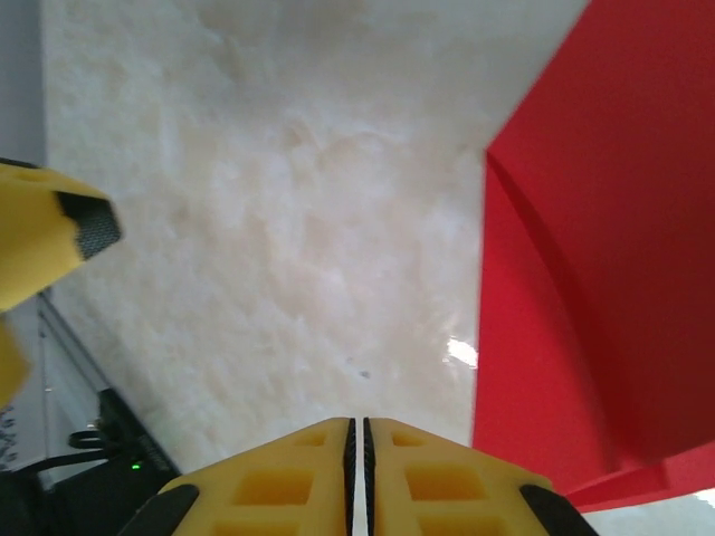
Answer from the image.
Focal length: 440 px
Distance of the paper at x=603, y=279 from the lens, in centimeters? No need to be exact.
12 centimeters
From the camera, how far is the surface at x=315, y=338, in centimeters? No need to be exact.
21 centimeters
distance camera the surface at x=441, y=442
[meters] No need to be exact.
0.08 meters
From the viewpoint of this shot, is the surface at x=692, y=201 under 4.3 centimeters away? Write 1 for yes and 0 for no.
0
